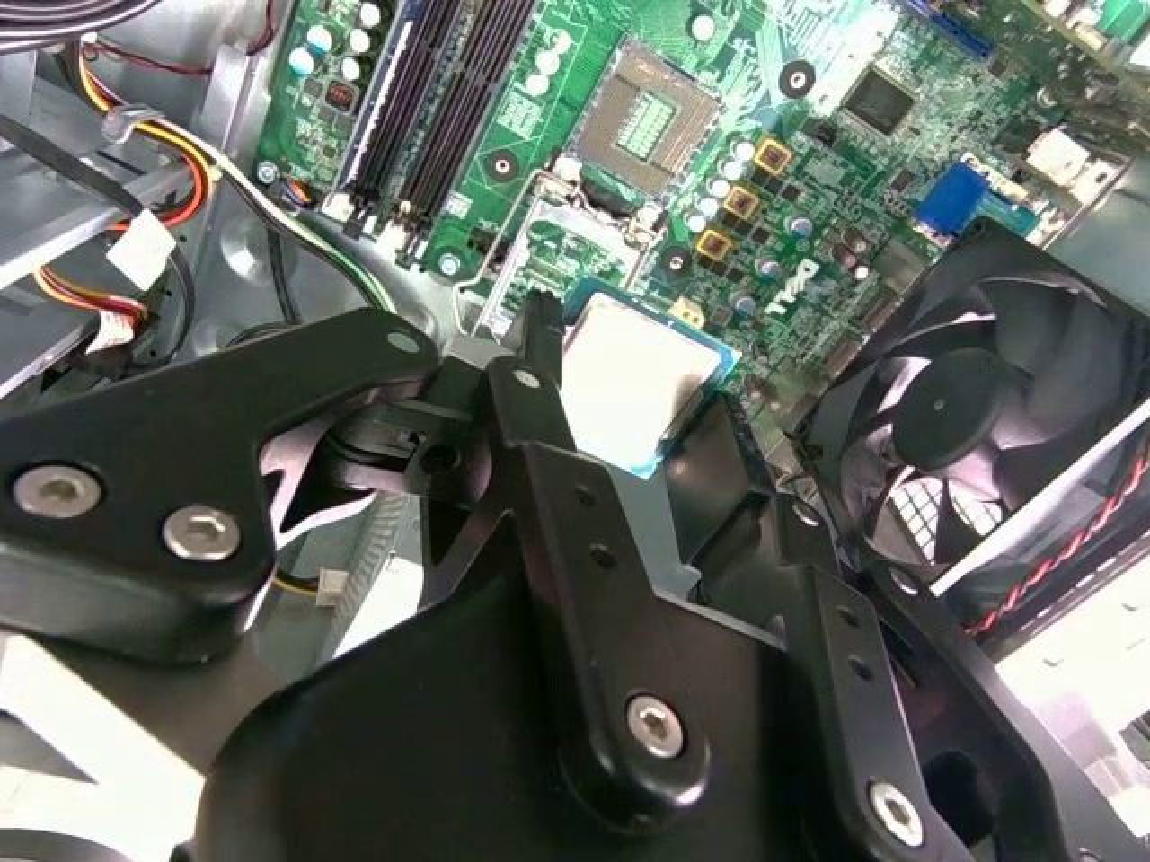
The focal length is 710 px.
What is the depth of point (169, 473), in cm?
6.8
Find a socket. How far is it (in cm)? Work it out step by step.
Position in the image: (649, 110)
Edges: (612, 175), (677, 70)
Apparent span = √((677 − 612)² + (175 − 70)²) = 123 px
Actual span ≈ 4.0 cm
Distance = focal length × actual span / apparent span = 710 × 4.0 / 123 = 23.1 cm
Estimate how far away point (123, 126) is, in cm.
21.7
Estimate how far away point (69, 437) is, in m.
0.067
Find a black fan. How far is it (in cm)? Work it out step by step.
Position in the image: (969, 412)
Edges: (864, 538), (1079, 277)
Apparent span = √((1079 − 864)² + (538 − 277)²) = 338 px
Actual span ≈ 8.9 cm
Distance = focal length × actual span / apparent span = 710 × 8.9 / 338 = 18.7 cm
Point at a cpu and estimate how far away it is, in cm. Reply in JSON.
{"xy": [638, 376], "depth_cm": 15.0}
